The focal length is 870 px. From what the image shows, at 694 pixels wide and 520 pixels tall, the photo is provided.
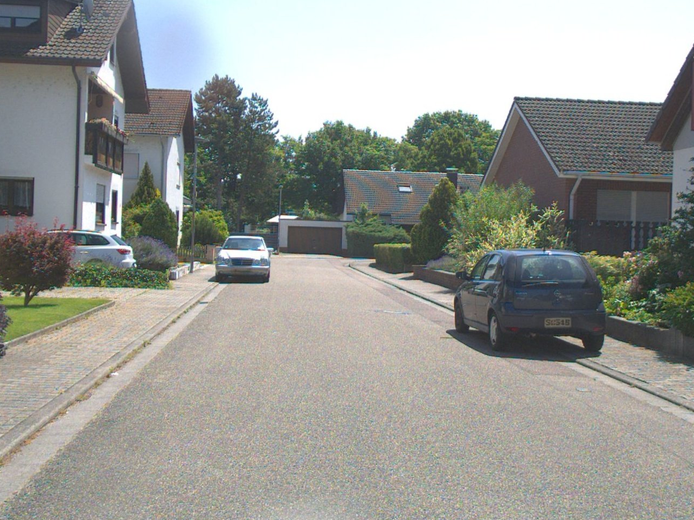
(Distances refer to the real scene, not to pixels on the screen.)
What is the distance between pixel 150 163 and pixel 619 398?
135 feet

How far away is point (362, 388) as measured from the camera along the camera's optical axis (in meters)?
8.61

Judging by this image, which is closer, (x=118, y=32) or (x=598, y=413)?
(x=598, y=413)

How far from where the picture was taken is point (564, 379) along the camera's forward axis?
976 cm

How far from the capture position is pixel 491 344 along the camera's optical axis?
42.2ft

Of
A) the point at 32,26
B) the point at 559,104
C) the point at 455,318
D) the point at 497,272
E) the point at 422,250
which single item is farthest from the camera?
the point at 422,250

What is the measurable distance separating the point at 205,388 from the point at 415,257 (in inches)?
1250

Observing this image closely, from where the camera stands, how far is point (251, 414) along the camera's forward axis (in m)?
7.35

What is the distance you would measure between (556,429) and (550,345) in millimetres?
6243

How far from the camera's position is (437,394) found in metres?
8.34

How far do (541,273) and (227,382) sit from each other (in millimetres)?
5520

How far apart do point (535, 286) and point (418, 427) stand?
5.92 m

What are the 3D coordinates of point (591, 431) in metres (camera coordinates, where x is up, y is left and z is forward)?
(-1.32, -1.97, 7.11)

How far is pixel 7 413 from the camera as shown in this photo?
7.02 m

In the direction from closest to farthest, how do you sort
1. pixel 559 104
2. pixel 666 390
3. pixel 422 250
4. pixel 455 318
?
pixel 666 390 → pixel 455 318 → pixel 559 104 → pixel 422 250

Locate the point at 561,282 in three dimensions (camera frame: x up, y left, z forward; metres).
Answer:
(-0.30, -3.01, 12.33)

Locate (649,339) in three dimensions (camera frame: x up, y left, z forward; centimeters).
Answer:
(-117, -465, 1351)

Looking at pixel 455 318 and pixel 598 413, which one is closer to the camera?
pixel 598 413

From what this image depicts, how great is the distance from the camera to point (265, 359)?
10.4m

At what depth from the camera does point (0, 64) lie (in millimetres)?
26996

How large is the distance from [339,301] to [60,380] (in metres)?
11.7

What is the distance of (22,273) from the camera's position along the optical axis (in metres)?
15.5
